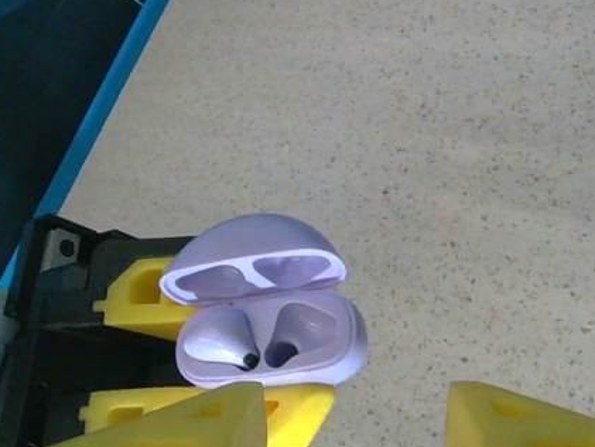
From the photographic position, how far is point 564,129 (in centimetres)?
33.6

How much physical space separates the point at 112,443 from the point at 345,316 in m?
0.072

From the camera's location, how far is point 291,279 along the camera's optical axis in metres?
0.143

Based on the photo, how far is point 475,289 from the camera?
0.337 m

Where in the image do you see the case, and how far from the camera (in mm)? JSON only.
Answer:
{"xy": [267, 317], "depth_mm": 142}

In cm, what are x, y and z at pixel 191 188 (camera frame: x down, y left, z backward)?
(-3.5, 10.4, -55.8)

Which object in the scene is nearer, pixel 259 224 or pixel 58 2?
pixel 259 224

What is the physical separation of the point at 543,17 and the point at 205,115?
13.76 inches

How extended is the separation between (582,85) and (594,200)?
0.081 m

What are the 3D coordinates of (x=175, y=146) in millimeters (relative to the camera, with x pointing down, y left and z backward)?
(-83, 129, -605)

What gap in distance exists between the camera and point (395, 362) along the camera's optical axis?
1.161 feet

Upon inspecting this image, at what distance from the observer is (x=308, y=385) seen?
0.143 meters

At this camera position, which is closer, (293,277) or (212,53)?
(293,277)

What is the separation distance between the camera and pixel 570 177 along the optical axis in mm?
323

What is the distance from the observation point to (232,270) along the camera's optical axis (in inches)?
5.61

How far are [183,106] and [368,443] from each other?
0.423 metres

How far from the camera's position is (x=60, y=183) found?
30.56 inches

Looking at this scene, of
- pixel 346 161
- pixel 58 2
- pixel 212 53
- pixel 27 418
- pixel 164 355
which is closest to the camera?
pixel 27 418
